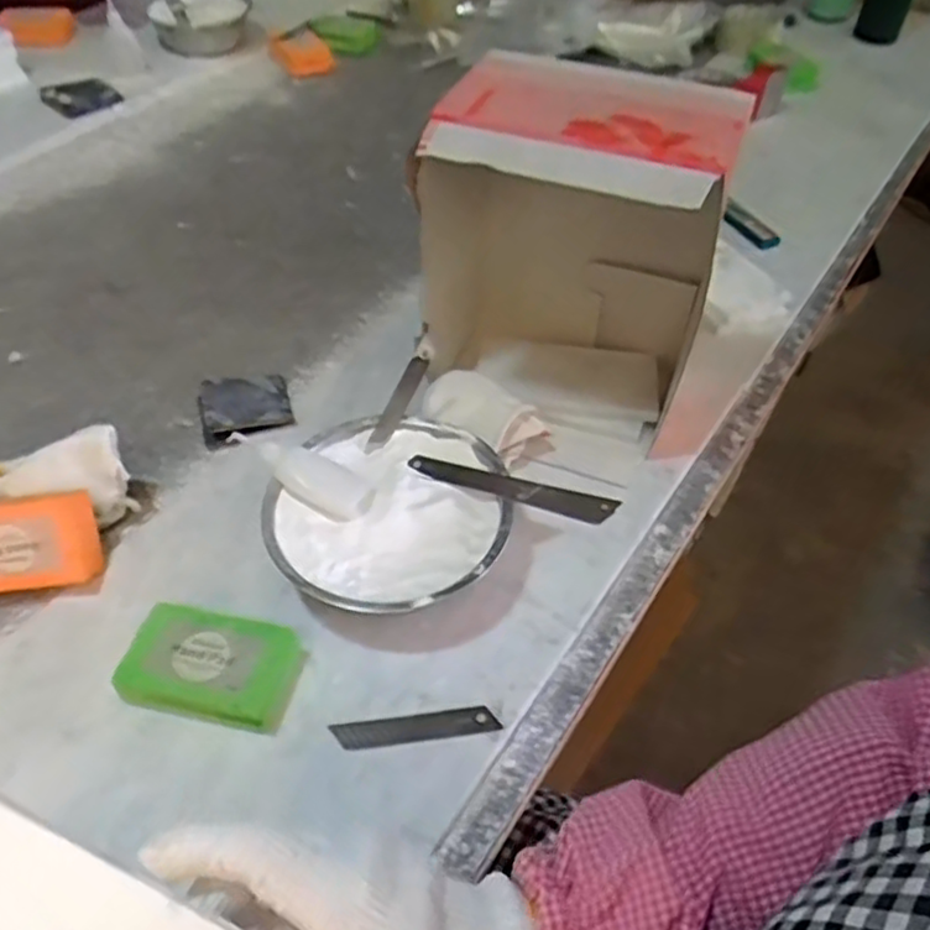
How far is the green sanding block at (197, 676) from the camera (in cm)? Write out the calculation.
Opposite edges: (128, 648), (295, 685)
True span ~ 10.6 cm
Apparent span = sqrt((295 - 128)**2 + (685 - 648)**2) = 171 px
Focal length ~ 810 px
Depth = focal length * true span / apparent span = 810 * 10.6 / 171 = 50.2 cm
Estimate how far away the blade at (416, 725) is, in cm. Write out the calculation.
Opposite edges: (335, 738), (496, 718)
True span ~ 9.6 cm
Apparent span = sqrt((496 - 335)**2 + (738 - 718)**2) = 162 px
Depth = focal length * true span / apparent span = 810 * 9.6 / 162 = 48.0 cm
